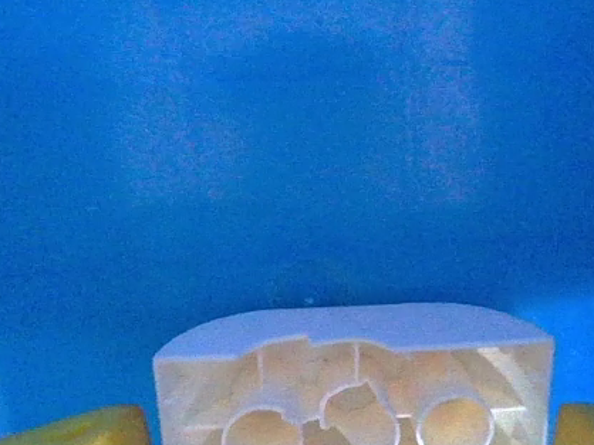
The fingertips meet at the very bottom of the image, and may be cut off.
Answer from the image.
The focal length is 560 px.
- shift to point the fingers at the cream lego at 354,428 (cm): right 0.1; up 0.1
